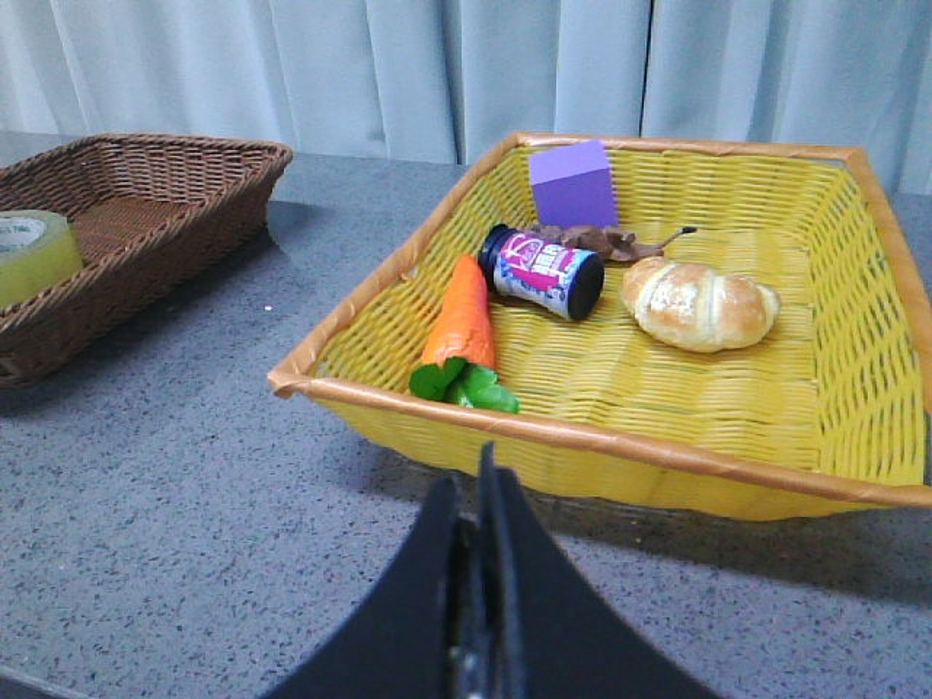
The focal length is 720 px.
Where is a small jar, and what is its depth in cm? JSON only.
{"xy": [532, 268], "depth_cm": 47.9}
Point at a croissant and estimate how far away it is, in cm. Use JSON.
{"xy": [696, 309], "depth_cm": 42.4}
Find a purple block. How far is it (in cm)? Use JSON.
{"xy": [571, 175], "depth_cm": 53.3}
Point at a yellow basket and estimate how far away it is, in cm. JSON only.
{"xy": [801, 423], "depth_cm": 38.7}
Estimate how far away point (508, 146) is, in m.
0.607
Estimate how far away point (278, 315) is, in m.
0.531
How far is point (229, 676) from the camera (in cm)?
28.5
